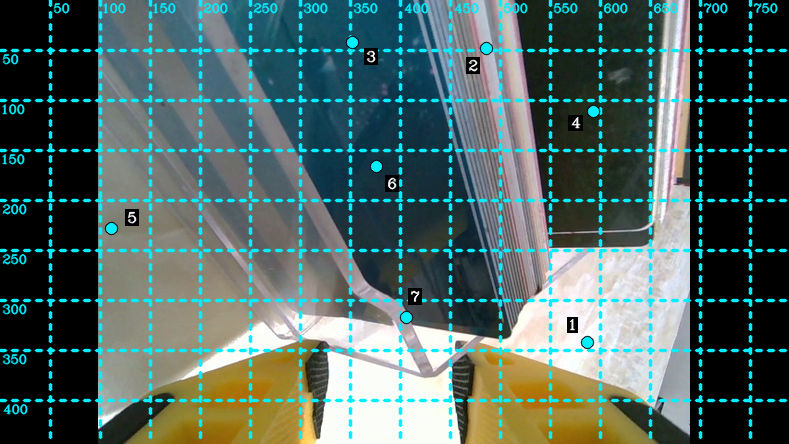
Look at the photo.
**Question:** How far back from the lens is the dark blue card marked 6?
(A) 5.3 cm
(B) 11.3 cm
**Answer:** (A) 5.3 cm

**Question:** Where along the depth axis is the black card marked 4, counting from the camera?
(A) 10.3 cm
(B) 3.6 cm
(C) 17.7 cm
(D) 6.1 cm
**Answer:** (D) 6.1 cm

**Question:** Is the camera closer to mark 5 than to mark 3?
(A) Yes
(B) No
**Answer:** (B) No

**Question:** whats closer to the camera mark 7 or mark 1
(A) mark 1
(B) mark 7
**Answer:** (B) mark 7

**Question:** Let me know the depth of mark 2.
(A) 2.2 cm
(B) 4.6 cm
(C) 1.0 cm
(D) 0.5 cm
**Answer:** (B) 4.6 cm

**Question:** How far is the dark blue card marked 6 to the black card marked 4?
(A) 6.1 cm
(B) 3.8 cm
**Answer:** (B) 3.8 cm

